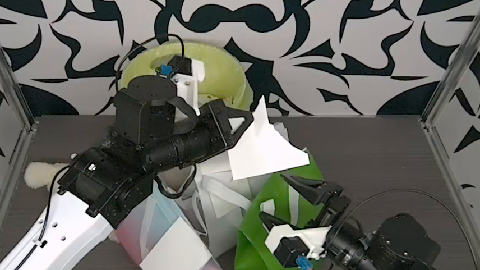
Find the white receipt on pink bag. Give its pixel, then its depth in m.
(175, 260), 0.783 m
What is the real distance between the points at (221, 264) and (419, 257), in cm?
42.2
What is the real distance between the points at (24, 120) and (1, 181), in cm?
19.9
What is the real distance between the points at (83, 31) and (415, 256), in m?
0.915
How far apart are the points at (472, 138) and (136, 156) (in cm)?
97.7
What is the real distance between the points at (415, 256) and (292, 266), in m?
0.138
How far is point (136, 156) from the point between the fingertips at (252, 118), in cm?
22.2
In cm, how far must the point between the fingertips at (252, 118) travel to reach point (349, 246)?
22.9
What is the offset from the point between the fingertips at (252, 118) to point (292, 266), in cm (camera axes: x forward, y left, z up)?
-12.3, -3.7, -19.4
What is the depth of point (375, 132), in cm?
127.4
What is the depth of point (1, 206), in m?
1.107
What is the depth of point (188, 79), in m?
0.594
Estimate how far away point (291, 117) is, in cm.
129.1
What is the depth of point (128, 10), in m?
1.026
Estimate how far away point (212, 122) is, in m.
0.557
